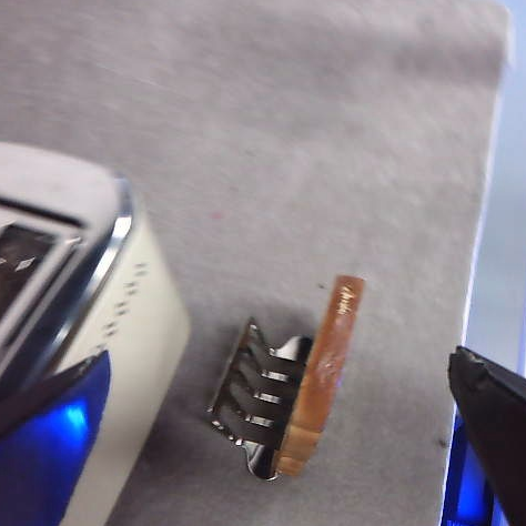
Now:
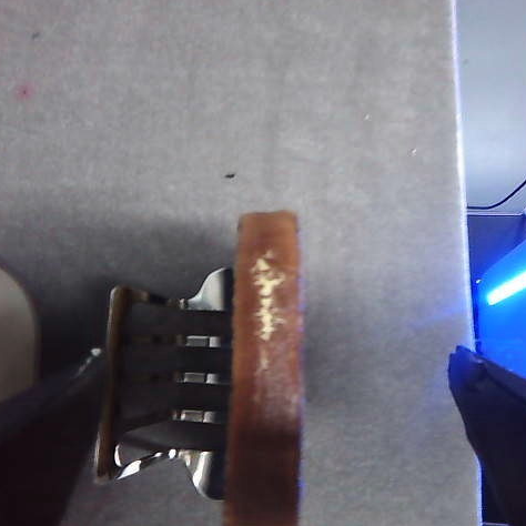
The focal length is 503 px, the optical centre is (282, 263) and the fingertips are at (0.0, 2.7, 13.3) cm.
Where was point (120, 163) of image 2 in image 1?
[259, 264]
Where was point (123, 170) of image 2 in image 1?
[259, 268]
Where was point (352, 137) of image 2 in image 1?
[400, 283]
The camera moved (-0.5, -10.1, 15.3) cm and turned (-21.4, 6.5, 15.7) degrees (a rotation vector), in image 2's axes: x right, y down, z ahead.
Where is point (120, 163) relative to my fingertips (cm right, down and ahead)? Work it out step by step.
In image 1: (259, 264)
Lens distortion: small
Without the rotation = (259, 264) rotated by (21.4, -6.5, -15.7) degrees = (172, 84)
Shift in y = 84 - 163 = -79 px
Pixels from centre = 84 - 263 = -179 px
Depth = (focal length × move down - pixels from centre × move ahead) / shift = (503 × (-10.1) - (-179) × 15.3) / (-79) = (-5080.3 - (-2738.7)) / (-79) = -2341.6 / (-79) = 29.6 cm
Right of the camera = (x - centre x) × depth / focal length = (120 - 282) × 29.6 / 503 = -9.5 cm
Down from the camera = (y - centre y) × depth / focal length = (163 - 263) × 29.6 / 503 = -5.9 cm
From the fingertips = (right, down, depth) - fingertips = (-9.5, -5.9, 29.6) - (0.0, 2.7, 13.3) = (-9.5, -8.6, 16.3) cm
Between the fingers? no
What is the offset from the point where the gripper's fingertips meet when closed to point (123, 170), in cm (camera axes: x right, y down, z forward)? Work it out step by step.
In image 1: (259, 268)
Lens distortion: small
Without the rotation = (259, 268) rotated by (21.4, -6.5, -15.7) degrees = (173, 88)
Shift in y = 88 - 170 = -82 px
Pixels from centre = 88 - 263 = -175 px
Depth = (focal length × move down - pixels from centre × move ahead) / shift = (503 × (-10.1) - (-175) × 15.3) / (-82) = (-5080.3 - (-2677.5)) / (-82) = -2402.8 / (-82) = 29.3 cm
Right of the camera = (x - centre x) × depth / focal length = (123 - 282) × 29.3 / 503 = -9.3 cm
Down from the camera = (y - centre y) × depth / focal length = (170 - 263) × 29.3 / 503 = -5.4 cm
From the fingertips = (right, down, depth) - fingertips = (-9.3, -5.4, 29.3) - (0.0, 2.7, 13.3) = (-9.3, -8.1, 16.0) cm
Between the fingers? no
